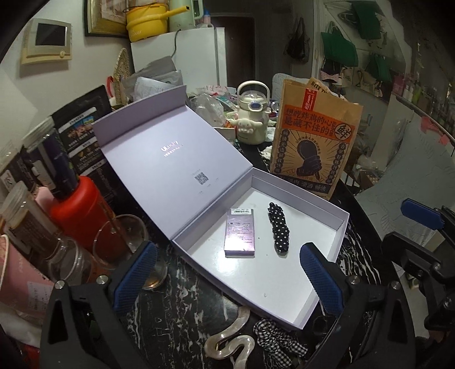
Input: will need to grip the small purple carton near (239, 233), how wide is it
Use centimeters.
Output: About 5 cm
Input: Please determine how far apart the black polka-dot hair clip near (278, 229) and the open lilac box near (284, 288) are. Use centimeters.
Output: About 10 cm
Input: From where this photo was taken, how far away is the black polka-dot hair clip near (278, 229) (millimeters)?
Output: About 290 mm
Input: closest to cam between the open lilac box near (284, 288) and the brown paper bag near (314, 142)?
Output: The open lilac box
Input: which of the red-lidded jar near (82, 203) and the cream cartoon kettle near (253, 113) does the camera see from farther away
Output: The cream cartoon kettle
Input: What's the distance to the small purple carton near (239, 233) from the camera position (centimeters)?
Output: About 30 cm
